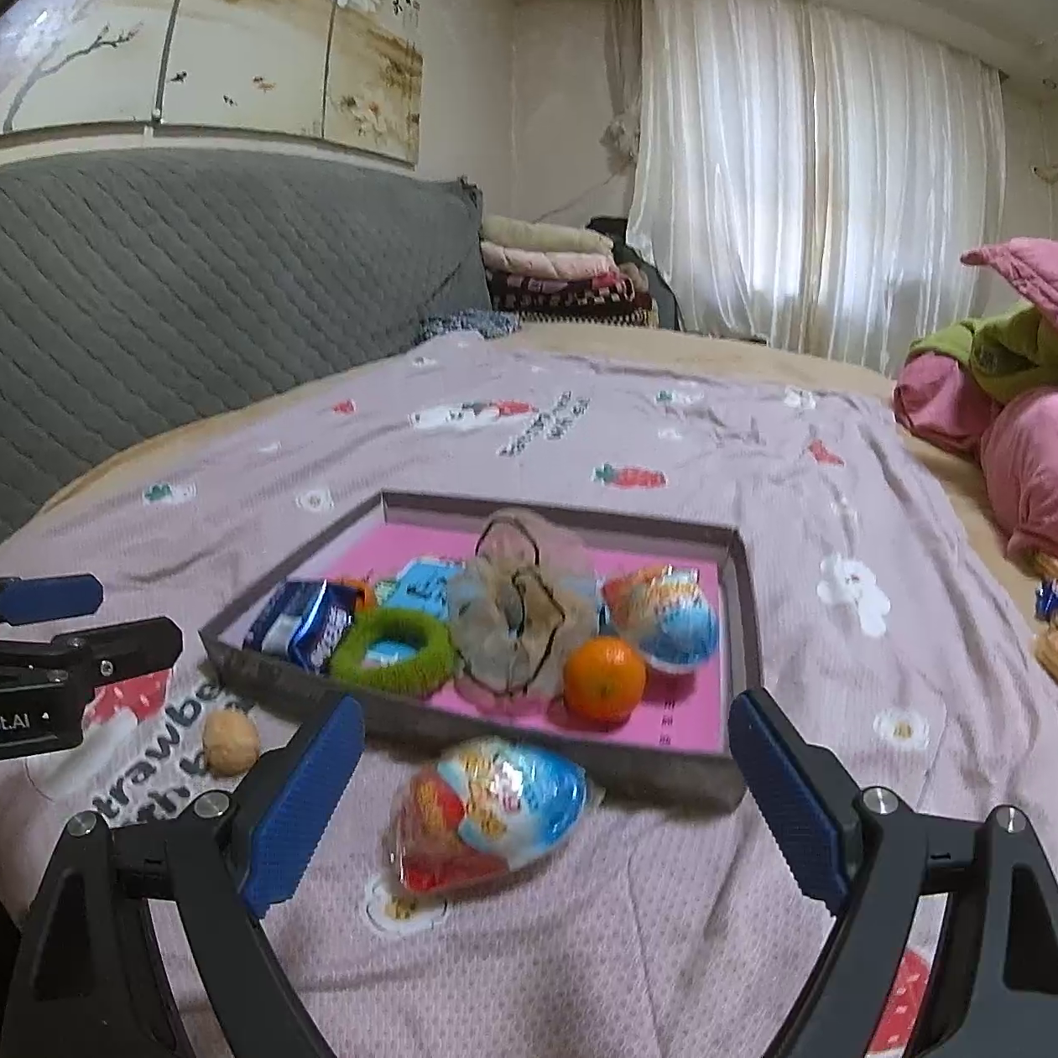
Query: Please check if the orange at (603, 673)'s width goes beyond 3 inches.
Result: No.
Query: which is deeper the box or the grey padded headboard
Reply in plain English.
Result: The grey padded headboard, by depth.
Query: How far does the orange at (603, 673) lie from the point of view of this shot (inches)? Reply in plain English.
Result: It's roughly 9 inches from the lens.
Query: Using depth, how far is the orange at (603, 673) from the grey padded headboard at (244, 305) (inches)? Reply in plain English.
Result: My estimate is 39 inches.
